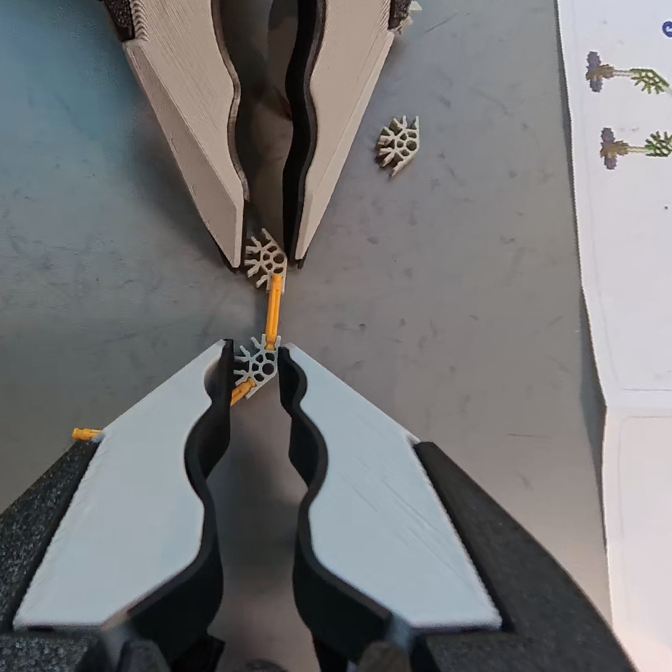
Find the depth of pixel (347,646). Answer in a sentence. Pixel (347,646) sits about 6.7 centimeters away.
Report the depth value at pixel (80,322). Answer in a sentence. Pixel (80,322) sits about 14.4 centimeters away.
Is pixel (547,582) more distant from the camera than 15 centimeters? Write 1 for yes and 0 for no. 0
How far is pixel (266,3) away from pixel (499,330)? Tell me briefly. 14.6 centimeters
